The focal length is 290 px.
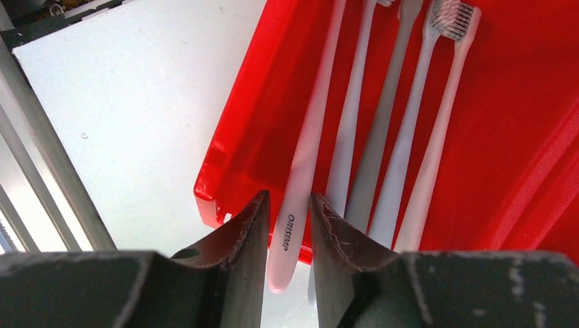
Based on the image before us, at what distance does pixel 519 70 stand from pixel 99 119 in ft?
0.754

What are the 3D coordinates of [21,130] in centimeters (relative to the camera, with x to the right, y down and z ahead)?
(-17.5, -2.2, 18.8)

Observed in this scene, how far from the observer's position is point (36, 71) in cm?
17.8

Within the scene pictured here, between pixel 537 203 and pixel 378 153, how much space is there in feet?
0.220

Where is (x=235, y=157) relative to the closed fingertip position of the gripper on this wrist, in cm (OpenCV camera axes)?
(-2.0, -2.2, -3.5)

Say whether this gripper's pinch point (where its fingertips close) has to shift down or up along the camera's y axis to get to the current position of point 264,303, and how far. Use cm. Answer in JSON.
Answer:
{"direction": "down", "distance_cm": 8.2}

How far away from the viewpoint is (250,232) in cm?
9.4

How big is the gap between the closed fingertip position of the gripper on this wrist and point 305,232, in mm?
18

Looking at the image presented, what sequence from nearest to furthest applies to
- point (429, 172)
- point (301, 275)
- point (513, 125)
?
point (513, 125), point (429, 172), point (301, 275)

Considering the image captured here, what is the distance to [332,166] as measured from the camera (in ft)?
0.491

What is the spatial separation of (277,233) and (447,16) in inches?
5.69

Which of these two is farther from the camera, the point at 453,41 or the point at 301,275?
the point at 301,275

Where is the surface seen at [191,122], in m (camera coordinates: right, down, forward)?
(-0.063, -0.026, 0.184)

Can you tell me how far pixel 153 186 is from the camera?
19.5cm

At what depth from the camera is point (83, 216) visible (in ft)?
0.665

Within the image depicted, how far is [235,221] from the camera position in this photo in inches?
4.13

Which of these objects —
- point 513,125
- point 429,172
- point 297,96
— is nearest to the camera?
point 513,125

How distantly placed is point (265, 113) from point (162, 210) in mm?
97

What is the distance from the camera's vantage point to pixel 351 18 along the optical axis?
0.526 feet

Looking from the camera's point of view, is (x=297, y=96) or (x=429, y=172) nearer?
(x=429, y=172)

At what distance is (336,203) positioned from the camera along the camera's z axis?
14.5 cm

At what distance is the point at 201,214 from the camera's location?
0.460 feet

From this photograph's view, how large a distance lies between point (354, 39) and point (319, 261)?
12.2cm

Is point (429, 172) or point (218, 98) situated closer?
point (429, 172)

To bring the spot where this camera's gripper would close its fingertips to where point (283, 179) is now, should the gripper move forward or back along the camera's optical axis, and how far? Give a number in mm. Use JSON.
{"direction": "forward", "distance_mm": 39}

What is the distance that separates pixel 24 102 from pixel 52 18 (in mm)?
60

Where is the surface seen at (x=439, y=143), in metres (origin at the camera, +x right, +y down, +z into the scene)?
(0.076, -0.011, 0.150)
